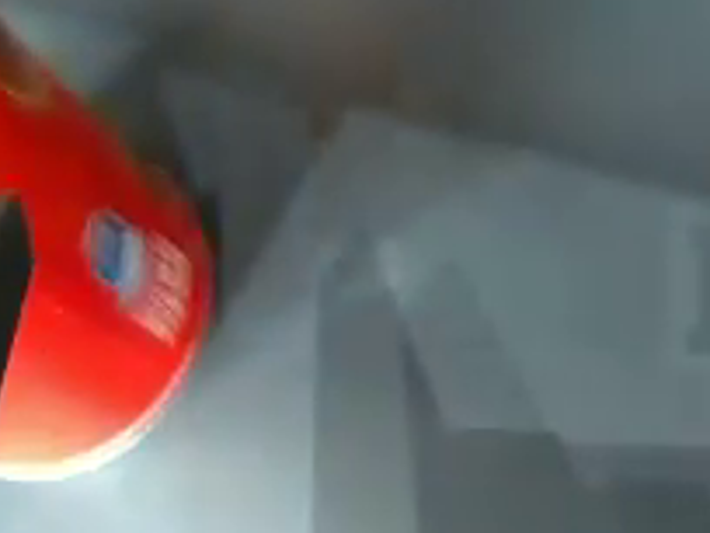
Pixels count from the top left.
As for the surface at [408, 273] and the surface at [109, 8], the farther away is the surface at [109, 8].
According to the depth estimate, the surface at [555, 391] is two hundred thirteen millimetres from the camera.
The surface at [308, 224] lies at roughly two hundred thirty-eight millimetres from the camera.
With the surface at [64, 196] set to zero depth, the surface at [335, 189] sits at fifty-eight millimetres.
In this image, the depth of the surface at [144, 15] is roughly two hundred sixty-seven millimetres.
